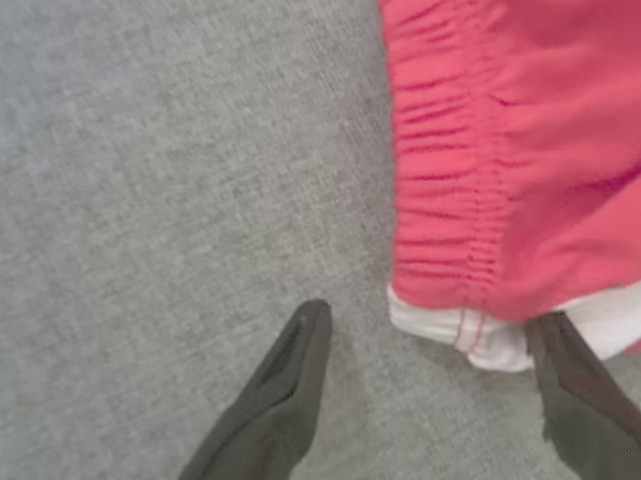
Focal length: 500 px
Measured from the camera, point (x=276, y=477) is 7.4 cm away.
From the viewpoint of this photo, point (x=332, y=124) is 11.7 cm away.
The range from the camera to point (x=30, y=403) is 10.5 cm.
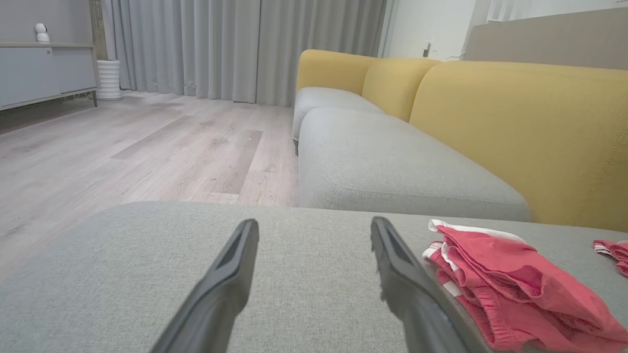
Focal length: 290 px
Measured from the camera, point (x=120, y=172) is 137.0 cm away.
From the viewpoint of this photo, point (x=79, y=179) is 125.8 cm away.
The range from the camera to point (x=275, y=111) is 342.4 cm.
